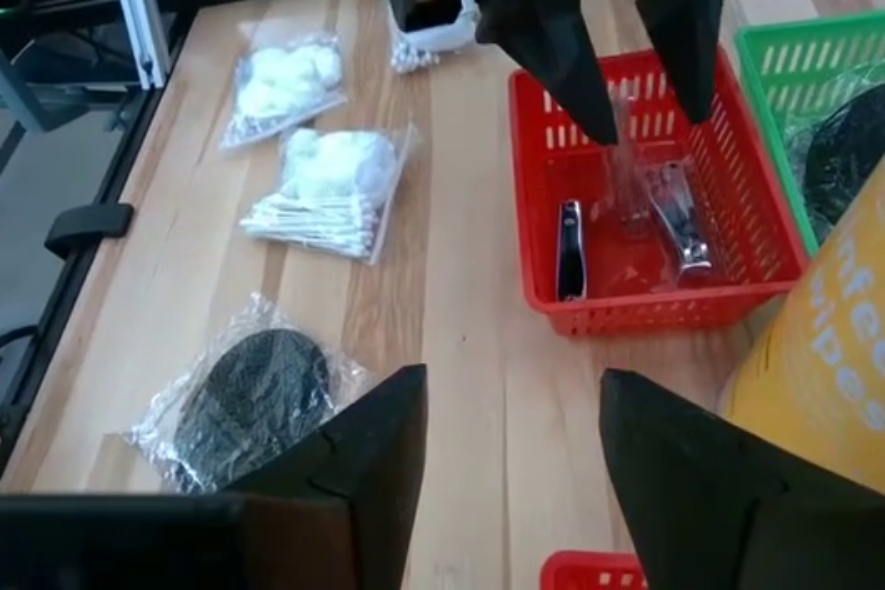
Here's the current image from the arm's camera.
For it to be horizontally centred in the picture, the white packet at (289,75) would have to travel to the right.
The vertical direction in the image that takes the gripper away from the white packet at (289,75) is down.
